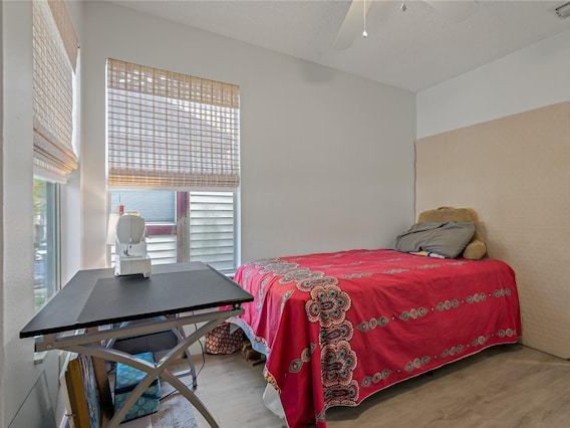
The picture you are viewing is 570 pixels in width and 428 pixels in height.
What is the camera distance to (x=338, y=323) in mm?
1739

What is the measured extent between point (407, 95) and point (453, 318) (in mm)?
2845

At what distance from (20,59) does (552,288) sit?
371cm

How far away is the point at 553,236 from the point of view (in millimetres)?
2422

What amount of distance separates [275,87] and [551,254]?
294 centimetres

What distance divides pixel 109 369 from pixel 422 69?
4031 millimetres

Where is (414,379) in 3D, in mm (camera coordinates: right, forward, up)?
(953, 2088, -1205)

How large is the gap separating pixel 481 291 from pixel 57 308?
278 cm

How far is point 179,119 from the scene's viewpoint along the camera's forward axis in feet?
8.33

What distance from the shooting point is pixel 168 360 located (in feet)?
4.29

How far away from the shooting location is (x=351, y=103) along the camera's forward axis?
3361mm

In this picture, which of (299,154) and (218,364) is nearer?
(218,364)

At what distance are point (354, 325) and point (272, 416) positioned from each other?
0.72 metres

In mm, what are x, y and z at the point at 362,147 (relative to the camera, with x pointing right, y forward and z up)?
(936, 3443, 798)

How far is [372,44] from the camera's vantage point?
2693 millimetres

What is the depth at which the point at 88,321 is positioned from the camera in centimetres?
102

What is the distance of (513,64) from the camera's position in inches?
108

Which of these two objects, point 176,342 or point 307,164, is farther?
point 307,164

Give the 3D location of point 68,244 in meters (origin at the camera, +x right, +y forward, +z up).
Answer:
(-1.47, 2.06, -0.21)

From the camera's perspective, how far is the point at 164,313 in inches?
44.0

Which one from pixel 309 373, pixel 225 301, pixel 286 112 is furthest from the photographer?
pixel 286 112

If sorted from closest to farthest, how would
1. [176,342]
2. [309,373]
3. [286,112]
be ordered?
[309,373] < [176,342] < [286,112]

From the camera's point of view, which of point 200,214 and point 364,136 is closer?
point 200,214
